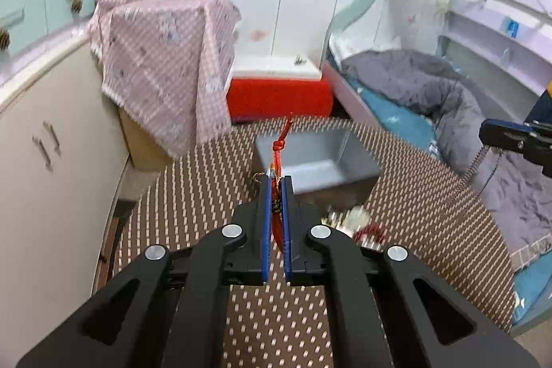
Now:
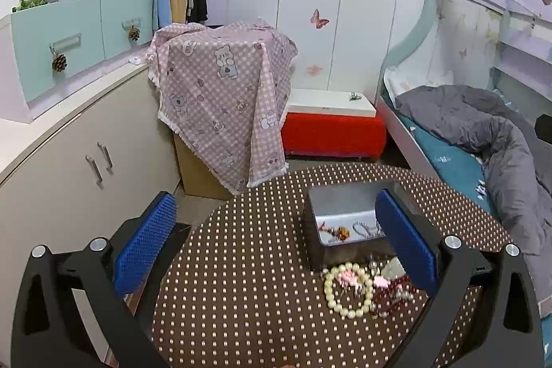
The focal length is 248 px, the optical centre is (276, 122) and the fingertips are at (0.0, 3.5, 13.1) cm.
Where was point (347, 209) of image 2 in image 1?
[299, 159]
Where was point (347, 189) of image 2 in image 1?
[298, 138]
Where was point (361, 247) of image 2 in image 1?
[318, 198]
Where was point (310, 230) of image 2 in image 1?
[260, 180]
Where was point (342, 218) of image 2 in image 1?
[294, 169]
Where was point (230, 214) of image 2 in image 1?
[178, 172]
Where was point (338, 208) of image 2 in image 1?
[289, 157]
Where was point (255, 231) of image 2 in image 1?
[203, 186]
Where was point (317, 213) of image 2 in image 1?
[267, 163]
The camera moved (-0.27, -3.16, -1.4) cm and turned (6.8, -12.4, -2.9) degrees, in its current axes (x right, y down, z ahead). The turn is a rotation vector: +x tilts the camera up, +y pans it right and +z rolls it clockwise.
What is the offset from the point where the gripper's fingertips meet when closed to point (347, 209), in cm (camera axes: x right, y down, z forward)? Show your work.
Same point in image 1: (299, 159)
Lens distortion: too large to triangulate
Depth by eye ~ 34.1 cm
Right of the camera ~ 10.5 cm
Down from the camera ~ 12.9 cm
From the fingertips = (right, down, depth) - fingertips = (10.5, 12.9, 34.1) - (0.0, 3.5, 13.1) = (10.5, 9.4, 21.0) cm
Between the fingers? no
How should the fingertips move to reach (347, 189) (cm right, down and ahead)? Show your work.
Same point in image 1: (298, 138)
Lens distortion: too large to triangulate
Depth by eye ~ 31.9 cm
Right of the camera ~ 9.7 cm
Down from the camera ~ 9.1 cm
From the fingertips = (right, down, depth) - fingertips = (9.7, 9.1, 31.9) - (0.0, 3.5, 13.1) = (9.7, 5.6, 18.8) cm
Between the fingers? no
